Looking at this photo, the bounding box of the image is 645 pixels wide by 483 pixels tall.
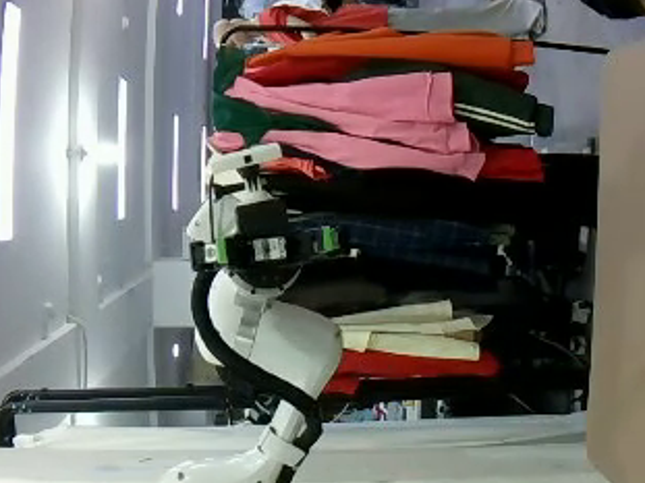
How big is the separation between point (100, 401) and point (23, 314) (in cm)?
139.3

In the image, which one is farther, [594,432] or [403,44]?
[403,44]

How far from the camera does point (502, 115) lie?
1884 mm

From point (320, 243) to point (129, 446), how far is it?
5.738 ft

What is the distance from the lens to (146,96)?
5797mm

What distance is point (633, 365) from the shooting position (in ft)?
2.945

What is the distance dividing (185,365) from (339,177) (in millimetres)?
4240

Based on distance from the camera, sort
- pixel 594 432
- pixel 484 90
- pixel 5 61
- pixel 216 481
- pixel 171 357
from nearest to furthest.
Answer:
pixel 216 481, pixel 594 432, pixel 484 90, pixel 5 61, pixel 171 357

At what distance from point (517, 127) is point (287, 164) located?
60.3 centimetres

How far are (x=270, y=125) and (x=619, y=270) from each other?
3.966ft

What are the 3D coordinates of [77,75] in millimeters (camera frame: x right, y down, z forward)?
(-1437, -991, 4219)

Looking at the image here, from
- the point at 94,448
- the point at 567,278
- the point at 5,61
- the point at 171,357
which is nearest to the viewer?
the point at 94,448

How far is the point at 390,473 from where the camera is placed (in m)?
1.999

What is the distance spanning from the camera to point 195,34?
682.4cm

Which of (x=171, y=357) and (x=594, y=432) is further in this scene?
(x=171, y=357)

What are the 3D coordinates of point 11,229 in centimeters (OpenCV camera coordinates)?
(-142.3, -7.7, 325.7)

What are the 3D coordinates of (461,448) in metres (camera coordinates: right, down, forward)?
(0.415, 0.618, 2.168)

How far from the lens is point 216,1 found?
694.2 cm

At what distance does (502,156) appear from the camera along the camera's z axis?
1.930 m

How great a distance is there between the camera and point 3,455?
2.094 m

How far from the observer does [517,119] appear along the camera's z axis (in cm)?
188.8

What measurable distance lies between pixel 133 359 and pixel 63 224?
155.1 cm

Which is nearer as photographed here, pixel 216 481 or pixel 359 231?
pixel 216 481
